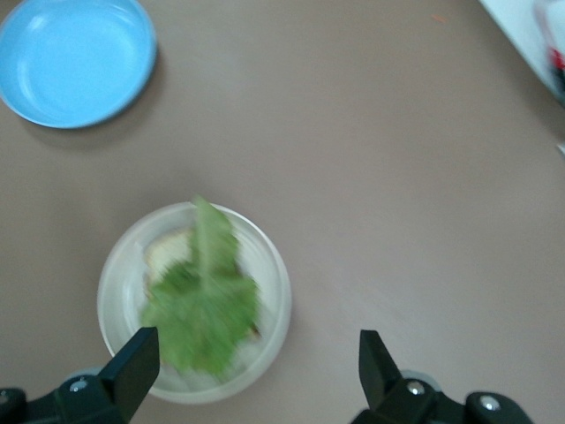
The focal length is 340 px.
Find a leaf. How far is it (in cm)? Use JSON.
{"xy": [203, 305], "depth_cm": 33.5}
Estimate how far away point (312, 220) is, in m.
0.393
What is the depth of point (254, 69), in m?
0.434
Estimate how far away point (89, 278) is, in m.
0.386
